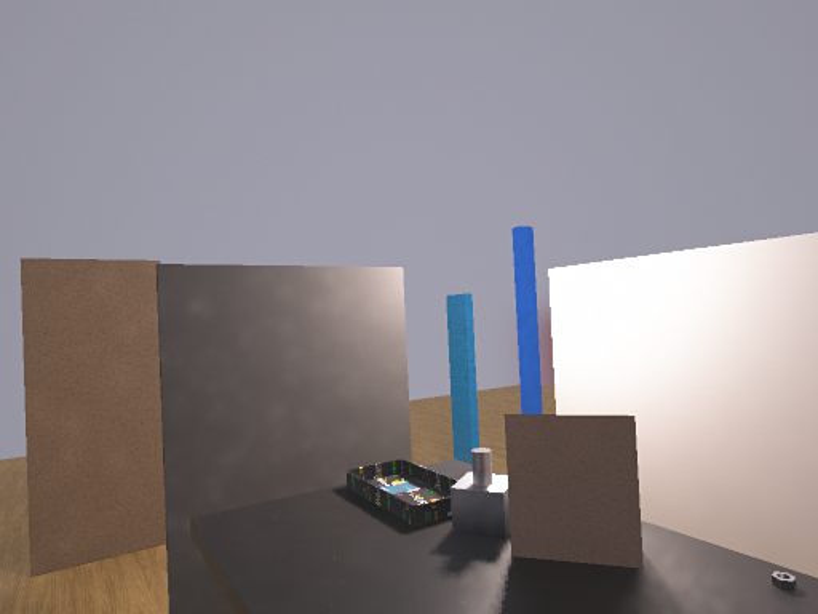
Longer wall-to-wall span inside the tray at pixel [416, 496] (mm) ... 236
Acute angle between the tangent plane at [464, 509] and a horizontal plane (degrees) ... 90
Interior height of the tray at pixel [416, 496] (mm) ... 28
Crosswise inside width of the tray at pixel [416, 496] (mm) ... 118
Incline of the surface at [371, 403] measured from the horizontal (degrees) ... 90
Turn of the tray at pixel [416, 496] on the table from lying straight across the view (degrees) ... 58
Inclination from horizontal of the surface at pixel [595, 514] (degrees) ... 90
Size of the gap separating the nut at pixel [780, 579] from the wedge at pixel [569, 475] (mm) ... 127
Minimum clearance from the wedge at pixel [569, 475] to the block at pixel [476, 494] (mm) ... 11
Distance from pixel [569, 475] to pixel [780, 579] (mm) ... 230
